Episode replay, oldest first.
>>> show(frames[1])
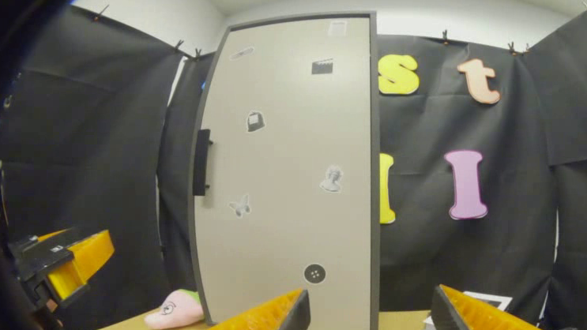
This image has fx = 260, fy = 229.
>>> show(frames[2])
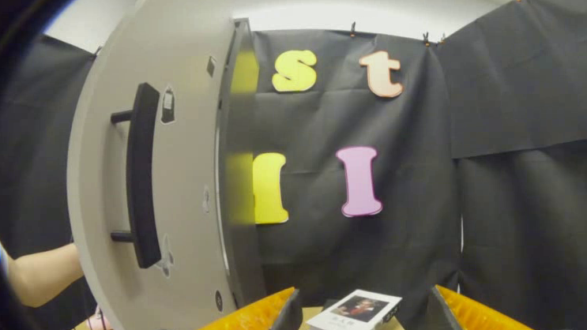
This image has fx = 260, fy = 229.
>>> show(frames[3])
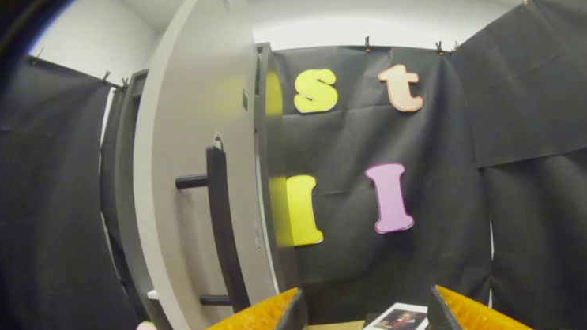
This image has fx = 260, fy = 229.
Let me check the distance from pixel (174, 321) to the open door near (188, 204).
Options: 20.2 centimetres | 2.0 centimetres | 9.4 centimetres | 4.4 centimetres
9.4 centimetres
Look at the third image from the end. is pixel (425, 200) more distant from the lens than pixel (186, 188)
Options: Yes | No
No
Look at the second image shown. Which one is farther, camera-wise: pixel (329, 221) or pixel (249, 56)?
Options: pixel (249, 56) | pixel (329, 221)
pixel (329, 221)
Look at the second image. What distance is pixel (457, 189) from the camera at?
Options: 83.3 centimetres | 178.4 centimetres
83.3 centimetres
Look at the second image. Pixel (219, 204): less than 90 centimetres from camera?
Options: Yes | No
Yes
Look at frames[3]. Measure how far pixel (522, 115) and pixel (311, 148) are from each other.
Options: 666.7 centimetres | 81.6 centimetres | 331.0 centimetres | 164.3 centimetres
81.6 centimetres
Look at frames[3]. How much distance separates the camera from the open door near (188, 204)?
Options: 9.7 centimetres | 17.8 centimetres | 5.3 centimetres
17.8 centimetres
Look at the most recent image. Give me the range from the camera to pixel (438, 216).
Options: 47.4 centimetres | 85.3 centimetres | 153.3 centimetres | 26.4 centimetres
85.3 centimetres
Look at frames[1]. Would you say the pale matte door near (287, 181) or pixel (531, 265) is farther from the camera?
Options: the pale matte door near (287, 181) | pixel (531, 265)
pixel (531, 265)
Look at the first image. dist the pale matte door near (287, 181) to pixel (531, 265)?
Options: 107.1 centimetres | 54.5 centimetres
107.1 centimetres
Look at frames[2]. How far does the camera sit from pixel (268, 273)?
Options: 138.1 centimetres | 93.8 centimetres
93.8 centimetres
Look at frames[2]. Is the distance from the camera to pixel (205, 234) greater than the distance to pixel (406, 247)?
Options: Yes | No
No
